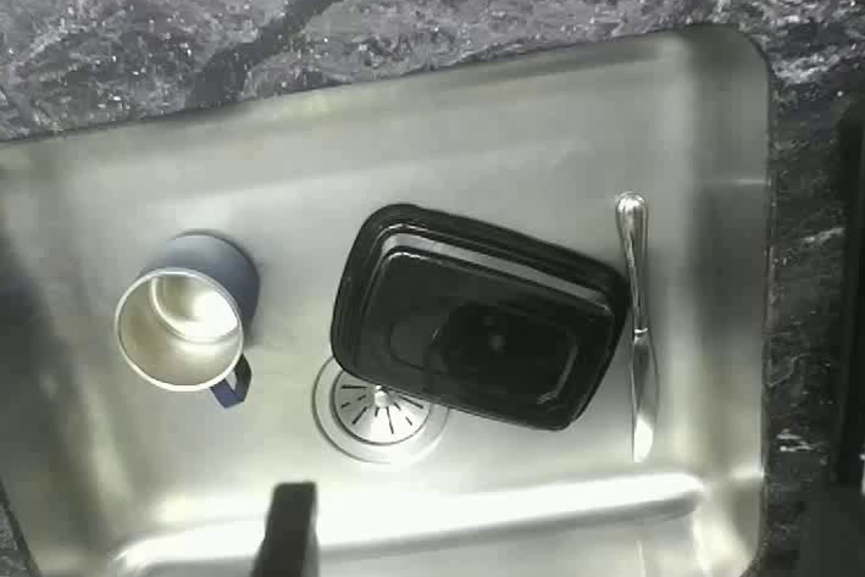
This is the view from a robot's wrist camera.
**Question:** From the camera's point of view, is the drain located at (381, 426) or the black container located at (478, 314) farther away?
**Answer:** The drain.

**Question:** What would you say the width of the black container located at (478, 314) is in centimetres?
**Answer:** 14.4 centimeters.

**Question:** Quick check: how far is the black container located at (478, 314) from the drain located at (381, 426) in centimetres?
**Answer:** 15.5 centimeters.

